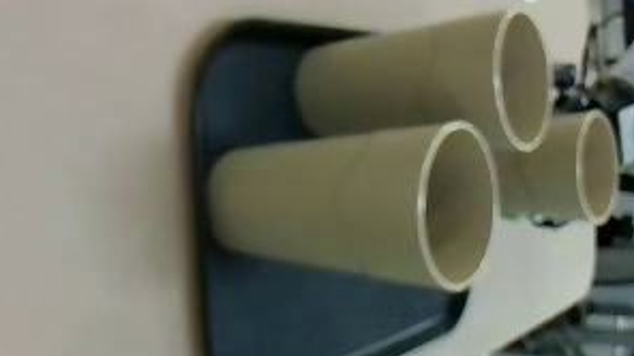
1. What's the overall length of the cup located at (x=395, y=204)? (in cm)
The real-world length of the cup located at (x=395, y=204) comes to approximately 17 cm.
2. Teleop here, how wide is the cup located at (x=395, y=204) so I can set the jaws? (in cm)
A grasp on the cup located at (x=395, y=204) requires a jaw opening of about 7 cm.
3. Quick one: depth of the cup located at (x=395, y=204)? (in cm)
The z-distance from the camera to the cup located at (x=395, y=204) is 37 cm.
